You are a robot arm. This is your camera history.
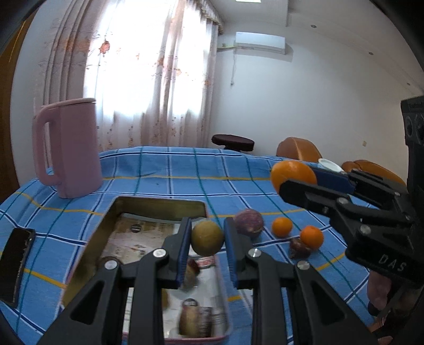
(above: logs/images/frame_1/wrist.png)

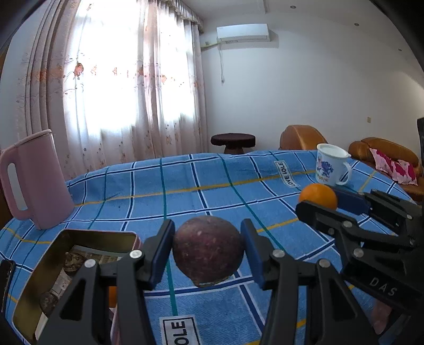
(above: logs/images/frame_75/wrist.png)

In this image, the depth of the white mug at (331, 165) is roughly 31.9 centimetres.
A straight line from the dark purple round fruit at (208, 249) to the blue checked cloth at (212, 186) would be 28.6 centimetres long.
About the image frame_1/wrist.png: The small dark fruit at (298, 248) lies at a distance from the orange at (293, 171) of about 15.4 centimetres.
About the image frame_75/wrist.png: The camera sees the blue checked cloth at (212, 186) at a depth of 37.3 centimetres.
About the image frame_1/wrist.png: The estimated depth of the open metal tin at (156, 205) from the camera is 24.9 centimetres.
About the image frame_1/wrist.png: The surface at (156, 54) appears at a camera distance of 102.3 centimetres.
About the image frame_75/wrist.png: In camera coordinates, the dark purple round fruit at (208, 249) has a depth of 8.8 centimetres.
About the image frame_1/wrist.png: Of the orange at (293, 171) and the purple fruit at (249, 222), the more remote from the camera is the purple fruit.
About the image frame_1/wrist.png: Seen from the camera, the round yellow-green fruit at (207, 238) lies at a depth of 10.5 centimetres.
